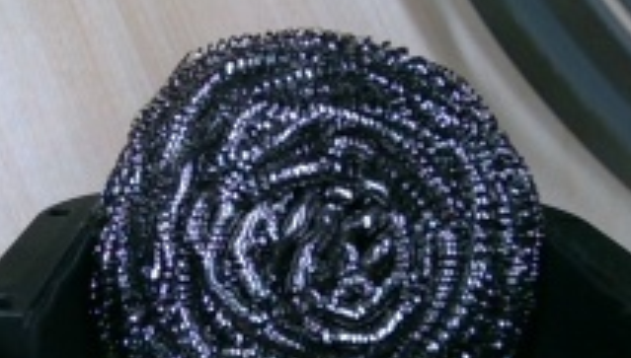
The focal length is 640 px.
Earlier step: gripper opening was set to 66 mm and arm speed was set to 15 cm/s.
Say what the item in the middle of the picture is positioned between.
Two black gripper fingers
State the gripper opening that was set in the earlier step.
The gripper opening was set to 66 mm.
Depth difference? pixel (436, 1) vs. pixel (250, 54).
10.8cm
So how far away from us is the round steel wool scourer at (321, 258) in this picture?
6.5cm
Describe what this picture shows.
A shiny, coiled metal scourer sits between two black gripper fingers above a pale, wood-like surface, with part of a dark curved object in the upper right corner.
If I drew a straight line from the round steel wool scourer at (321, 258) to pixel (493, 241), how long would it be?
1.9cm
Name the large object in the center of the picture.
It is a round steel wool scourer.
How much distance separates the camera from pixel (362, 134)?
6.8cm
